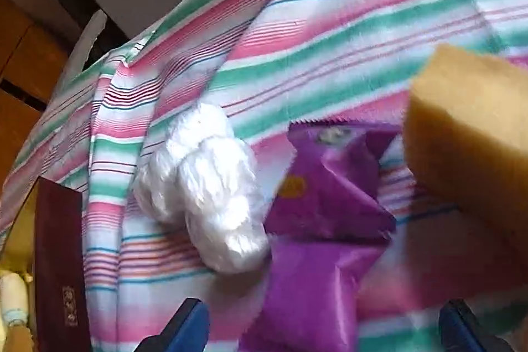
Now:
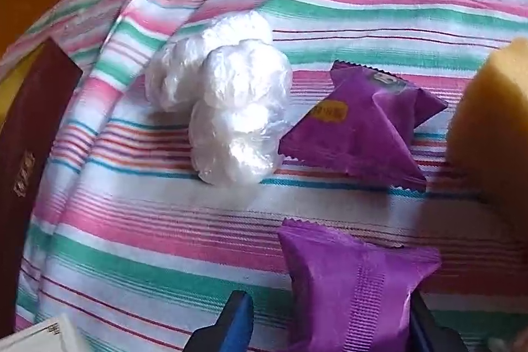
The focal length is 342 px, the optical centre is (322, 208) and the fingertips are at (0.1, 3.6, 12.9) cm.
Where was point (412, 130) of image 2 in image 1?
[376, 164]
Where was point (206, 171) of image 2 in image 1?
[217, 267]
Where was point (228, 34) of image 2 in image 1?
[187, 137]
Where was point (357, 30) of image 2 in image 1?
[300, 75]
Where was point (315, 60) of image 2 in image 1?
[273, 123]
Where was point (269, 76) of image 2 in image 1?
[235, 168]
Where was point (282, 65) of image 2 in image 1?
[242, 152]
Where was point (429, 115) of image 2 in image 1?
[386, 145]
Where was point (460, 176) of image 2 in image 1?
[432, 193]
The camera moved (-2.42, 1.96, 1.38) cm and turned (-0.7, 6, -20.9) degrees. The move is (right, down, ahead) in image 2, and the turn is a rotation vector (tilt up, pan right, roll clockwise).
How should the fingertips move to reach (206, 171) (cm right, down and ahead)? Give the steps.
Match in image 1: (217, 267)
Lens distortion: small
Without the rotation = (217, 267) rotated by (0.7, -6, 20.9) degrees = (163, 216)
Parallax in y = 216 − 171 = 45 px
Pixels from centre = 216 − 208 = 8 px
Depth = (focal length × move down − pixels from centre × move ahead) ÷ parallax = (342 × 1.96 − 8 × 1.38) ÷ 45 = (670.32 − 11.04) ÷ 45 = 659.28 ÷ 45 = 14.7 cm
Right of the camera ≈ -5.2 cm
Down from the camera ≈ -1.7 cm
Offset = (right, down, depth) − fingertips = (-5.2, -1.7, 14.7) − (0.1, 3.6, 12.9) = (-5.3, -5.3, 1.8) cm
Between the fingers? no
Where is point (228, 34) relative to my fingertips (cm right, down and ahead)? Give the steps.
Match in image 1: (187, 137)
Lens distortion: too large to triangulate
Depth by eye ≈ 15.2 cm
Right of the camera ≈ -4.8 cm
Down from the camera ≈ -8.9 cm
Offset = (right, down, depth) − fingertips = (-4.8, -8.9, 15.2) − (0.1, 3.6, 12.9) = (-4.9, -12.5, 2.3) cm
Between the fingers? no
